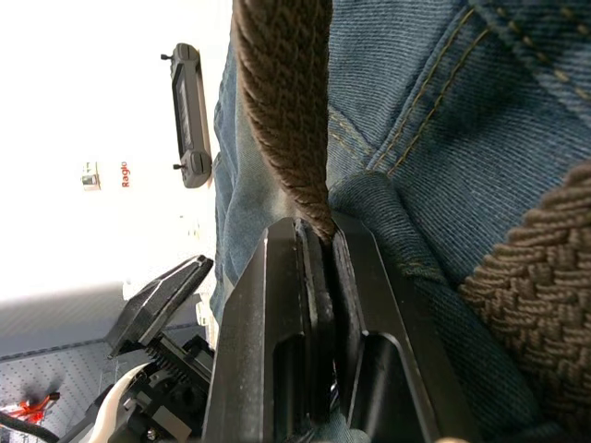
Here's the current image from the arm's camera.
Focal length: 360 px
By my estimate, the spot at pixel (283, 171) is 66mm from the camera.
Measured from the camera, the spot at pixel (146, 78) is 619mm away.
The z-distance from the camera to the spot at pixel (359, 269) is 68mm.
Between the spot at pixel (283, 171) and the spot at pixel (146, 78), the distance is 650mm.
The spot at pixel (506, 19) appears at a camera distance of 65mm.
The spot at pixel (577, 158) appears at a camera distance of 62mm.
